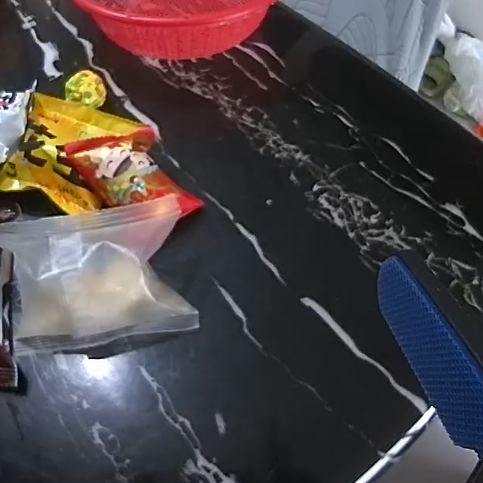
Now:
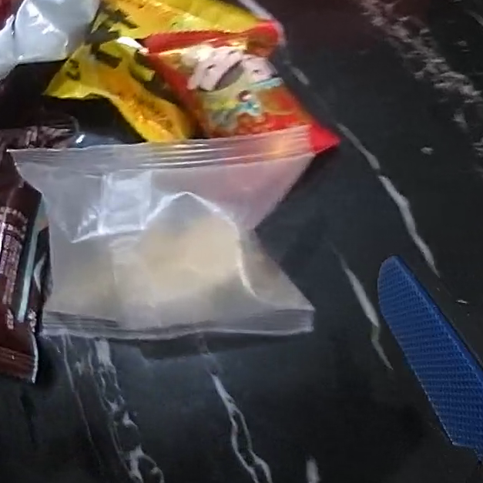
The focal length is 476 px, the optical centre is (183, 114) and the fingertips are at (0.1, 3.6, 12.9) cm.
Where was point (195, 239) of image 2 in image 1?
[114, 271]
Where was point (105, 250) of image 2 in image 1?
[58, 283]
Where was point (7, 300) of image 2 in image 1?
out of view
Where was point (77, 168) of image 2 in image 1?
[31, 234]
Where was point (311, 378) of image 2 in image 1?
[205, 359]
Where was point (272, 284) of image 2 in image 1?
[169, 298]
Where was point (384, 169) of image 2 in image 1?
[237, 218]
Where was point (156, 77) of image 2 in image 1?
[73, 171]
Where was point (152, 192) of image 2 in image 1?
[82, 244]
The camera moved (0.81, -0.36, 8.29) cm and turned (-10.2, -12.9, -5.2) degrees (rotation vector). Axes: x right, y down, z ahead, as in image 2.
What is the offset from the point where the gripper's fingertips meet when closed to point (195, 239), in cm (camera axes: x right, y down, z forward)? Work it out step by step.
Same point in image 1: (114, 271)
Lens distortion: too large to triangulate
Depth by eye ~ 13.6 cm
Right of the camera = (x - centre x) * depth / focal length = (195 - 183) * 13.6 / 476 = 0.3 cm
Down from the camera = (y - centre y) * depth / focal length = (239 - 114) * 13.6 / 476 = 3.6 cm
Offset = (right, down, depth) - fingertips = (0.3, 3.6, 13.6) - (0.1, 3.6, 12.9) = (0.2, 0.0, 0.7) cm
Is that point where the fingertips would close? maybe
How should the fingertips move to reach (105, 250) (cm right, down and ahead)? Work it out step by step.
Same point in image 1: (58, 283)
Lens distortion: too large to triangulate
Depth by eye ~ 13.4 cm
Right of the camera ~ -2.3 cm
Down from the camera ~ 4.0 cm
Offset = (right, down, depth) - fingertips = (-2.3, 4.0, 13.4) - (0.1, 3.6, 12.9) = (-2.4, 0.4, 0.5) cm
Is that point where the fingertips would close? maybe
